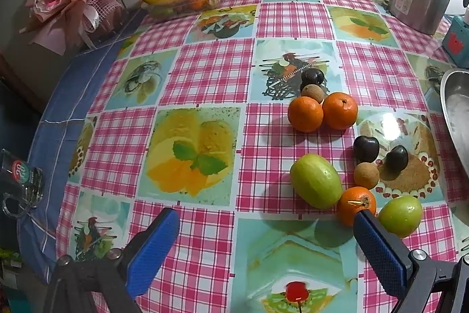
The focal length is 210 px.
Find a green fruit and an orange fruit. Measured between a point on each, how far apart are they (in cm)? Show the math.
Green fruit: pixel (314, 179), depth ≈ 16.6 cm
Orange fruit: pixel (305, 113), depth ≈ 19.6 cm
Offset across the image ≈ 5.9 cm
Depth offset = 19.6 - 16.6 = 3.0 cm
Distance = √(offset across the image² + depth offset²) = √(5.9² + 3.0²) = 6.6 cm
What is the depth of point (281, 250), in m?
0.173
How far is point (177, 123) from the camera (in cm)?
24.0
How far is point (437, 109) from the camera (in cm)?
22.0
